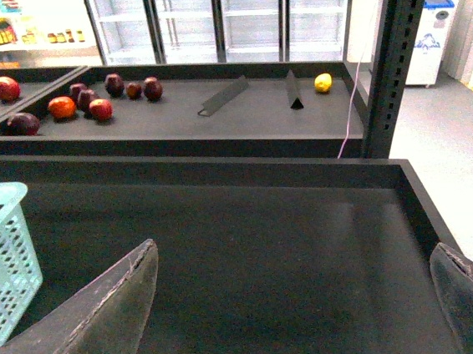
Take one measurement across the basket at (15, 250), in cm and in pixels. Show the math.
True span ≈ 21.1 cm
Edge pixels: (20, 183), (20, 318)
Span in the image = 318 - 183 = 135 px
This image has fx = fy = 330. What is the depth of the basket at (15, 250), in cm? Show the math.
Depth = focal length × true span / span in the image = 330 × 21.1 / 135 = 51.6 cm
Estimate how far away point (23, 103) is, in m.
1.168
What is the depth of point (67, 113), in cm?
120.1
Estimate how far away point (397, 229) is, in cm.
68.8
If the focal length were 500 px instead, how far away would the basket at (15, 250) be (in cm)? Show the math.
Depth = focal length × true span / span in the image = 500 × 21.1 / 135 = 78.1 cm
